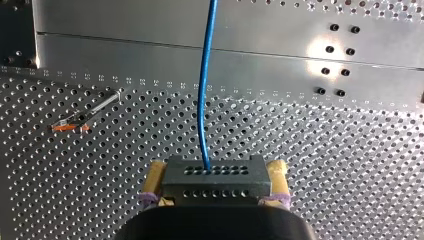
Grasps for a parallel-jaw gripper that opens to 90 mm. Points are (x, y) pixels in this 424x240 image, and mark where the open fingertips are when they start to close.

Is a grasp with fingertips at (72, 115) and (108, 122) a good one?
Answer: No

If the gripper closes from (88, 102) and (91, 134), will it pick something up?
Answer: Yes

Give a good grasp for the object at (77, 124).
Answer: [[44, 119], [115, 118]]

